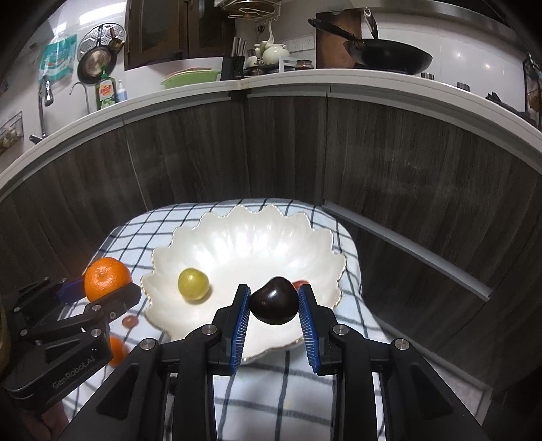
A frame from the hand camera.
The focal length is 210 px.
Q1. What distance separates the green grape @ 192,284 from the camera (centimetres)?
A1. Around 27.0 cm.

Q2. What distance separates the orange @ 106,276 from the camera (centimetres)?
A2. Around 11.8 cm.

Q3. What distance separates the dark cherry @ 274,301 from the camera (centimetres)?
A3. Around 10.8 cm.

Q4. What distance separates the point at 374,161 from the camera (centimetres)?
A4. Around 43.9 cm.

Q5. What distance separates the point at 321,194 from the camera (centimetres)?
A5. Around 62.1 cm.

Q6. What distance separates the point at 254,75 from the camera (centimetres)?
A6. Around 99.9 cm.

